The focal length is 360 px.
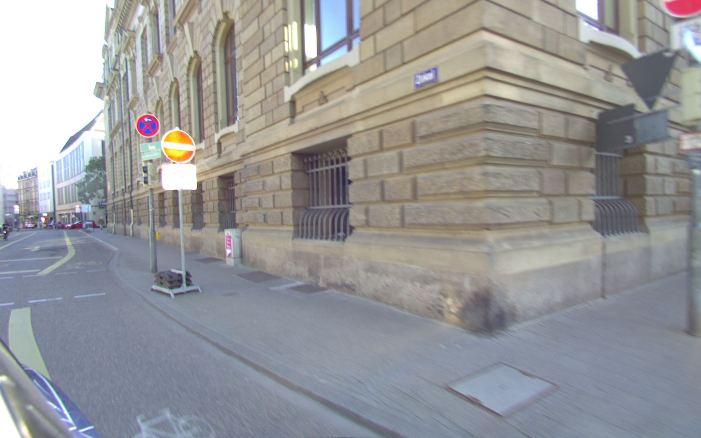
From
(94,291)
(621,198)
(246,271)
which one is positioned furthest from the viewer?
(246,271)

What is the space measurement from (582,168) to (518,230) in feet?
5.72

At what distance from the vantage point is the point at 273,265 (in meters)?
8.38

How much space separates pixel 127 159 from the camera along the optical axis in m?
29.4

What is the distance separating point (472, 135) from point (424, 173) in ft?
2.78

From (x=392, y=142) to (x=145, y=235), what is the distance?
21879mm

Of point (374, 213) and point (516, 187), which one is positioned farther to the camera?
point (374, 213)

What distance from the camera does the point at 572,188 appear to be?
5.14 meters

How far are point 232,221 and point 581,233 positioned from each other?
1024 centimetres

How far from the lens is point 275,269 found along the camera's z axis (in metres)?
8.36

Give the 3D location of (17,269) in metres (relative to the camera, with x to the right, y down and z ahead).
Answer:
(-10.51, 1.61, 11.68)

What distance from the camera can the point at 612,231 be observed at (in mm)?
6033

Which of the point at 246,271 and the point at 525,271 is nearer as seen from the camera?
the point at 525,271

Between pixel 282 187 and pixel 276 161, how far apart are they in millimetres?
610

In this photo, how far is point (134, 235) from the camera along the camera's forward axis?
25982mm

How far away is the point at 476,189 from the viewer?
14.1 ft

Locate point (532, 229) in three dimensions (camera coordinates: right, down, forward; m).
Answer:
(2.44, 0.14, 4.73)

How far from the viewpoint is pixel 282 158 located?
26.9 feet

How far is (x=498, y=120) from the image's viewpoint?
423 cm

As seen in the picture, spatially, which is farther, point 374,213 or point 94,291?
point 94,291

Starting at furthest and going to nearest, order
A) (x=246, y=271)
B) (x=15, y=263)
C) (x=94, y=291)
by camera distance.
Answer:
(x=15, y=263)
(x=246, y=271)
(x=94, y=291)

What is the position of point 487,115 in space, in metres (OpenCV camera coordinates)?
(1.63, -1.14, 4.17)

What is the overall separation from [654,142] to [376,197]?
374cm
